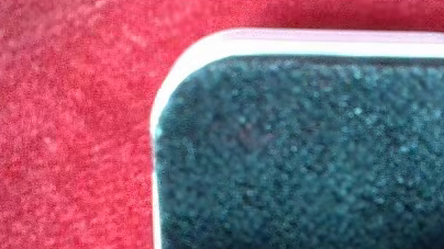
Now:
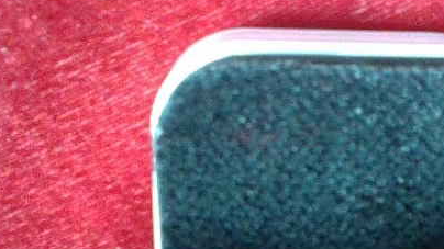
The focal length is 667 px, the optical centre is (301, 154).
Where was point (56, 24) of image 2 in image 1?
[92, 117]
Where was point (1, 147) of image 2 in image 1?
[46, 221]
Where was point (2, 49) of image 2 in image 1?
[46, 140]
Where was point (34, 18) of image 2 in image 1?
[73, 112]
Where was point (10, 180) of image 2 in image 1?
out of view
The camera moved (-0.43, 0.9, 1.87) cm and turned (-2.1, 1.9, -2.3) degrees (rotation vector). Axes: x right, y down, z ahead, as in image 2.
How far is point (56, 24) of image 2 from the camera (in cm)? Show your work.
Match in image 1: (92, 117)
Lens distortion: small
Corrected for the turn = (92, 117) rotated by (2.1, -1.9, 2.3) degrees = (69, 83)
Parallax in y = 83 - 24 = 59 px
Pixels from centre = 83 - 154 = -71 px
Depth = (focal length · move down - pixels from centre · move ahead) / parallax = (667 · 0.9 - (-71) · 1.87) / 59 = (600.3 - (-132.77)) / 59 = 733.07 / 59 = 12.4 cm
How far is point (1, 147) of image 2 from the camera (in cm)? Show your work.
Match in image 1: (46, 221)
Lens distortion: small
Corrected for the turn = (46, 221) rotated by (2.1, -1.9, 2.3) degrees = (19, 186)
Parallax in y = 186 - 147 = 39 px
Pixels from centre = 186 - 154 = 32 px
Depth = (focal length · move down - pixels from centre · move ahead) / parallax = (667 · 0.9 - 32 · 1.87) / 39 = (600.3 - 59.84) / 39 = 540.46 / 39 = 13.9 cm
